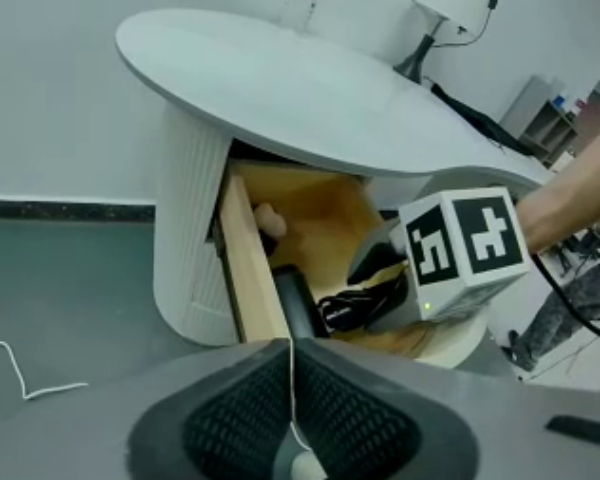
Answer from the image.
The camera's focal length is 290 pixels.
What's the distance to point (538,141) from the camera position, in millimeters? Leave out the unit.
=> 1265
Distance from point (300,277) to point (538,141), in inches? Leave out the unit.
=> 66.8
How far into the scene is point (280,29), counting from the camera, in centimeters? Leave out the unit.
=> 54.7
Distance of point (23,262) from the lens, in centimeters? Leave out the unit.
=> 69.5
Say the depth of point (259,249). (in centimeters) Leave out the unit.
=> 31.2
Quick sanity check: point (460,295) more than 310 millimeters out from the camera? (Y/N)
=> N
